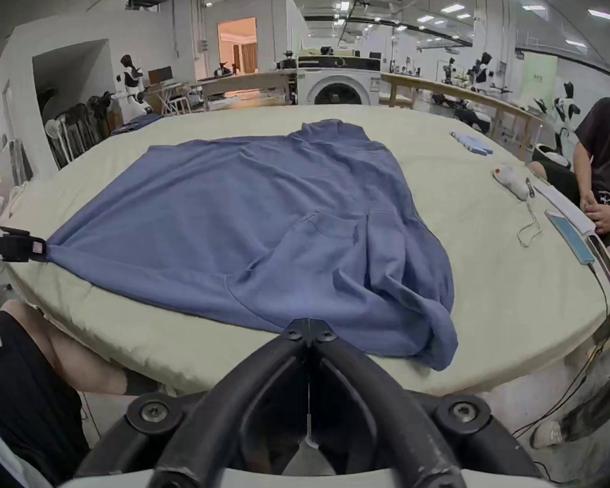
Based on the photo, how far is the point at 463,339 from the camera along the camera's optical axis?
16.4cm

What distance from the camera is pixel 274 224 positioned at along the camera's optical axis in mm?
275

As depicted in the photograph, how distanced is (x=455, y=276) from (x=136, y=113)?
174.72 inches

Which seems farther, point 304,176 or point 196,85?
point 196,85

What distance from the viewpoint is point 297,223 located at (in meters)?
0.273

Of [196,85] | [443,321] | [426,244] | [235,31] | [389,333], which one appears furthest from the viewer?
[235,31]

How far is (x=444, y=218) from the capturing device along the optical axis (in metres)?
0.287

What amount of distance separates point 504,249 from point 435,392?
9.09 inches

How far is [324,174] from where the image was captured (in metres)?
0.361

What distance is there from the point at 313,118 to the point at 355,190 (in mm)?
534

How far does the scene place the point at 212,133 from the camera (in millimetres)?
618

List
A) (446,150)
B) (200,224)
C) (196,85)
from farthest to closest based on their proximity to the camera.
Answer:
1. (196,85)
2. (446,150)
3. (200,224)

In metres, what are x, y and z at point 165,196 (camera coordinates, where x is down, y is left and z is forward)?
(-0.076, 0.241, 0.332)

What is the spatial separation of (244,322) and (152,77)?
596.0 centimetres

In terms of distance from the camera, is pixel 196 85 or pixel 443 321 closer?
pixel 443 321

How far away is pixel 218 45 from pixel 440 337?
716.9 centimetres

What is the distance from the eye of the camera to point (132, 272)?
21.1 centimetres

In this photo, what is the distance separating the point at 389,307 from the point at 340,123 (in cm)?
49.7

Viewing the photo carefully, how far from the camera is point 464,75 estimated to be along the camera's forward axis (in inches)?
149.53

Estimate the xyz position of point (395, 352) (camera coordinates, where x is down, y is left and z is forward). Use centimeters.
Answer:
(8.9, -7.1, 15.8)

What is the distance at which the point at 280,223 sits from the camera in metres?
0.276

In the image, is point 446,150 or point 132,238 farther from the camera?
point 446,150

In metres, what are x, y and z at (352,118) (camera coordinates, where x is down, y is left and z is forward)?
(-0.450, -0.173, 0.711)
